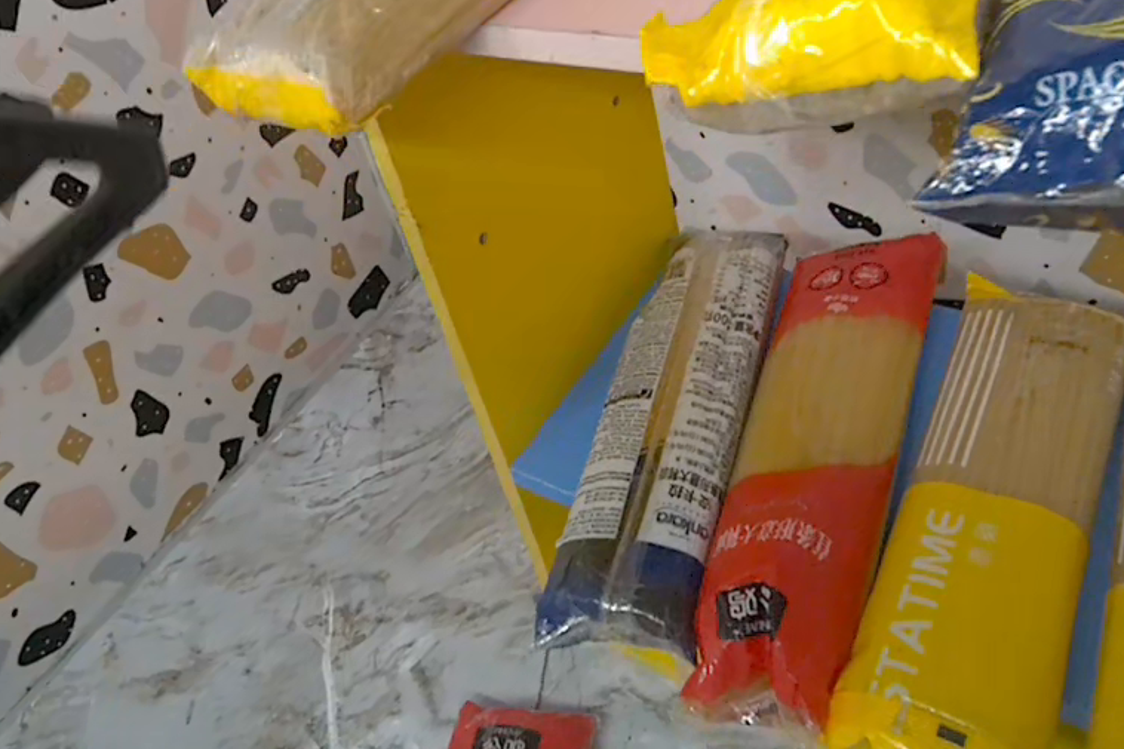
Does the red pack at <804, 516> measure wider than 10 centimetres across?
no
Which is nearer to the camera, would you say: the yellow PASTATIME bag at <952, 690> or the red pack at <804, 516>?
the yellow PASTATIME bag
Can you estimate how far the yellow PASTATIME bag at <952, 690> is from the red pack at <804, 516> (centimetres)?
approx. 8.8 centimetres
